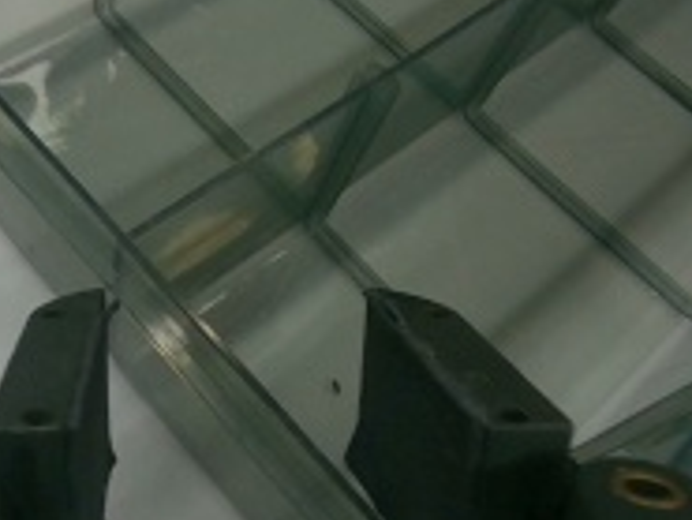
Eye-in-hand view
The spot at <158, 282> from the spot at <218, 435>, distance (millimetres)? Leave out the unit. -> 43
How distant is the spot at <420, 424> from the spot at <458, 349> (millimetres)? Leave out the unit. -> 8
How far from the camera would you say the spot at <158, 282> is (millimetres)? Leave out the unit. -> 93
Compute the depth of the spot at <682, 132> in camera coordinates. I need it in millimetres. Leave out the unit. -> 204
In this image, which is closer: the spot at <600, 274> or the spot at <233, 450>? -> spot at <233, 450>
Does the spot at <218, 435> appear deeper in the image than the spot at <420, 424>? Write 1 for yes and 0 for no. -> 1
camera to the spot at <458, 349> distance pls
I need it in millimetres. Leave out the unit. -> 85
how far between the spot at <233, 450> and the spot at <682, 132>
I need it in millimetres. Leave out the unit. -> 133
